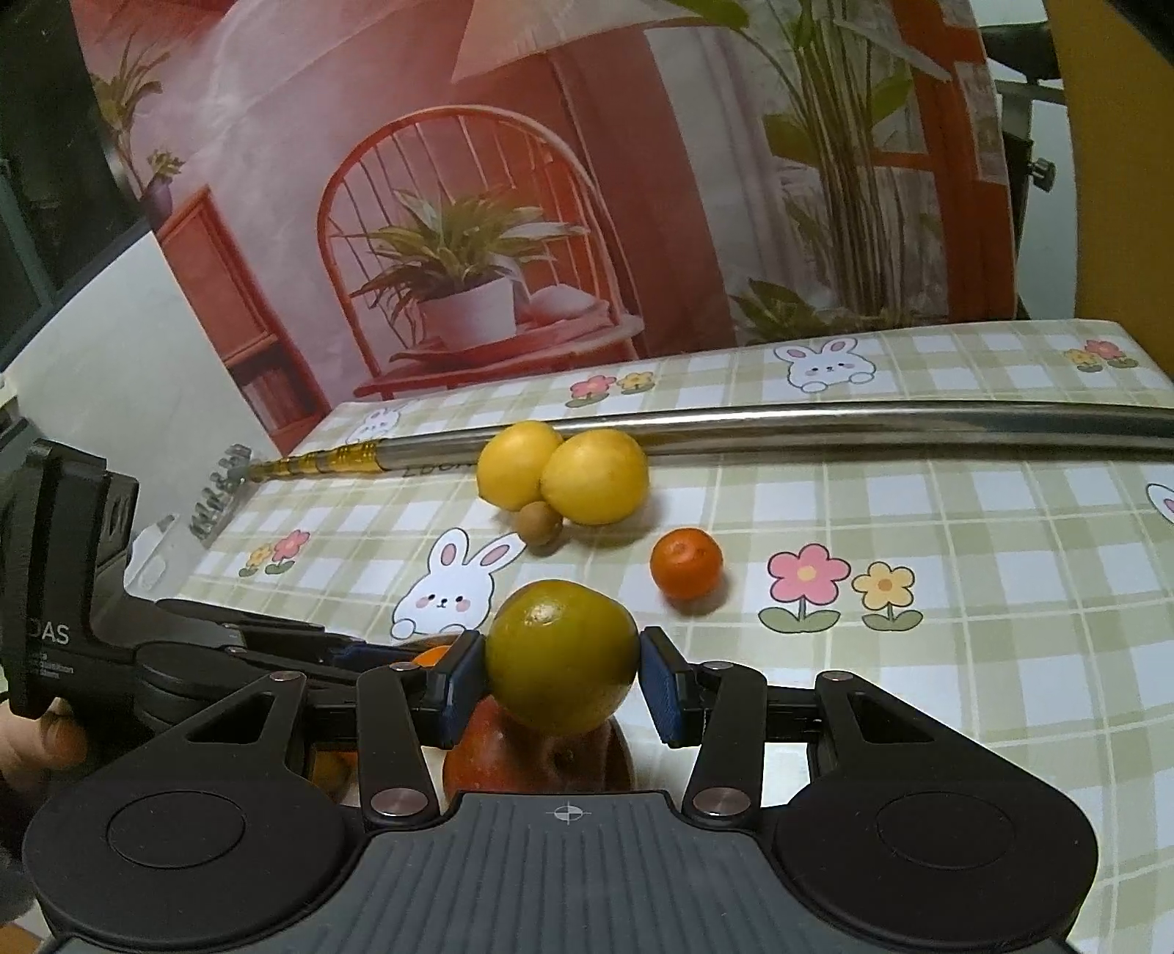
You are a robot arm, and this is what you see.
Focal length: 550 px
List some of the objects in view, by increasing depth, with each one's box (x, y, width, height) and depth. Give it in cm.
red apple: [442, 696, 190, 105], 15.4 cm
small orange fruit: [650, 528, 73, 72], 25.2 cm
metal pole: [247, 400, 927, 81], 28.8 cm
small brown round fruit: [514, 500, 49, 47], 32.2 cm

